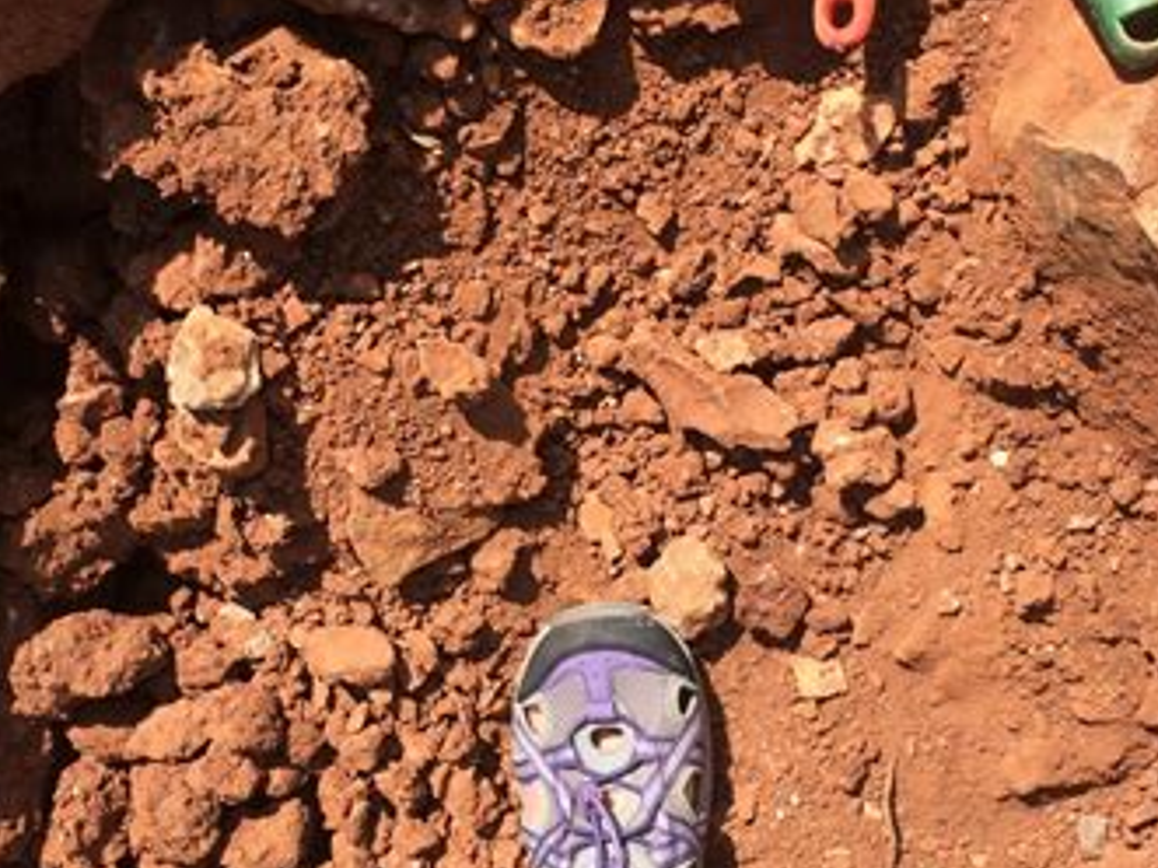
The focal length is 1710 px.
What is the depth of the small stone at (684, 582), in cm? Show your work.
Edges: (689, 535), (689, 641)
True span ~ 4.7 cm
Apparent span = 641 - 535 = 106 px
Depth = focal length * true span / apparent span = 1710 * 4.7 / 106 = 75.8 cm
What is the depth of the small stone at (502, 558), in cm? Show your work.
Edges: (500, 530), (500, 595)
True span ~ 2.8 cm
Apparent span = 595 - 530 = 65 px
Depth = focal length * true span / apparent span = 1710 * 2.8 / 65 = 73.7 cm
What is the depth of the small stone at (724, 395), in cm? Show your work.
Edges: (623, 354), (799, 434)
True span ~ 8.4 cm
Apparent span = sqrt((799 - 623)**2 + (434 - 354)**2) = 193 px
Depth = focal length * true span / apparent span = 1710 * 8.4 / 193 = 74.4 cm
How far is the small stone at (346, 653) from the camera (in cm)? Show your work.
Edges: (300, 654), (396, 654)
True span ~ 4.1 cm
Apparent span = 396 - 300 = 96 px
Depth = focal length * true span / apparent span = 1710 * 4.1 / 96 = 73.0 cm
